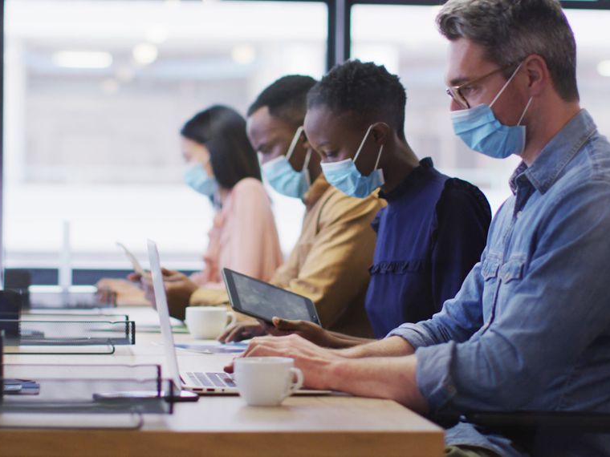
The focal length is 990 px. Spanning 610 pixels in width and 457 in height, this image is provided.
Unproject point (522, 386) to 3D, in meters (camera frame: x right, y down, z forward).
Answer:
(0.33, 0.24, 1.47)

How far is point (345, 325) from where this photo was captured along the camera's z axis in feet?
8.91

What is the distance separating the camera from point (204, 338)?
2.52 m

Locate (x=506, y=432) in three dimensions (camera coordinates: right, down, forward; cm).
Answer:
(30, 31, 148)

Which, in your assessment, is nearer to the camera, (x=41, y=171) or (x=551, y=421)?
(x=551, y=421)

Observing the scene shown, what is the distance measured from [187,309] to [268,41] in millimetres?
2453

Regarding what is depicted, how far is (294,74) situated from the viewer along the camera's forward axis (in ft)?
11.1

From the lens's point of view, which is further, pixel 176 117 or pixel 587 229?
pixel 176 117

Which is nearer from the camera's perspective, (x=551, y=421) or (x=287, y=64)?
(x=551, y=421)

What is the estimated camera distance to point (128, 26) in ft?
15.6

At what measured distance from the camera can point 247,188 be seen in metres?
3.59

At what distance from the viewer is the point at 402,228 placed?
7.77ft

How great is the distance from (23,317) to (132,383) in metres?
1.46

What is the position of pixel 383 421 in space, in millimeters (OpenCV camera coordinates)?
(103, 253, 1295)

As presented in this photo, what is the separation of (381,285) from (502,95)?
75 cm

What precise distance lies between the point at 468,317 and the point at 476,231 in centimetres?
30

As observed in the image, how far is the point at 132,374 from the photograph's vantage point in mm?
1388

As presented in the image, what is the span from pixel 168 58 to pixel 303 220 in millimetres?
2037

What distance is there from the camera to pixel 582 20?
15.7ft

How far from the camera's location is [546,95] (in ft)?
5.63

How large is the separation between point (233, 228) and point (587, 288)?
222 centimetres

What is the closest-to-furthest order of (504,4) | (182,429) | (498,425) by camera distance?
1. (182,429)
2. (498,425)
3. (504,4)

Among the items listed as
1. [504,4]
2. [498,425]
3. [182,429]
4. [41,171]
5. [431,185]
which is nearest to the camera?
[182,429]
